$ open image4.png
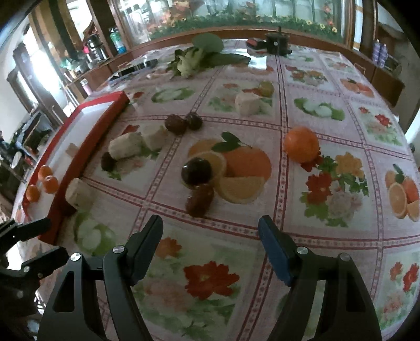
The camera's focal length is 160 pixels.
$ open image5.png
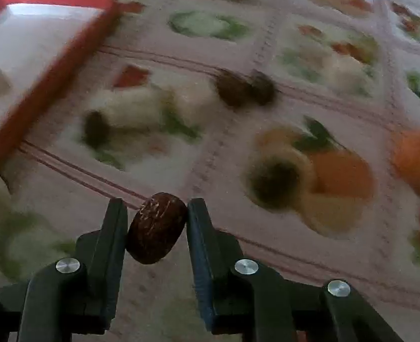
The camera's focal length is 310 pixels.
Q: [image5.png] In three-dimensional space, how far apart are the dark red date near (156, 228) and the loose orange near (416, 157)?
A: About 161 mm
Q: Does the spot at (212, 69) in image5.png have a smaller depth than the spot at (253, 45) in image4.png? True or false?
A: True
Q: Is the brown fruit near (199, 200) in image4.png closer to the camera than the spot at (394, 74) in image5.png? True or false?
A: True
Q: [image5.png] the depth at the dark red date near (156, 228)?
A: About 110 mm
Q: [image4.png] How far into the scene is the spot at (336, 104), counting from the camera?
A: About 176 mm
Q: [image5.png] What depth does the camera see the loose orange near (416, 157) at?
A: About 163 mm
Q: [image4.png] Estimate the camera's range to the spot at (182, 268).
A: About 112 mm
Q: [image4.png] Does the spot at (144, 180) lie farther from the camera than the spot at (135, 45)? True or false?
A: False
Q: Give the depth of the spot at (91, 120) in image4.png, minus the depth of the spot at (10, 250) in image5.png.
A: 109 mm
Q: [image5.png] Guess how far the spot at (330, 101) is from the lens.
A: About 217 mm
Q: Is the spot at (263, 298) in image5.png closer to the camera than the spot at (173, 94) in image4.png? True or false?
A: True
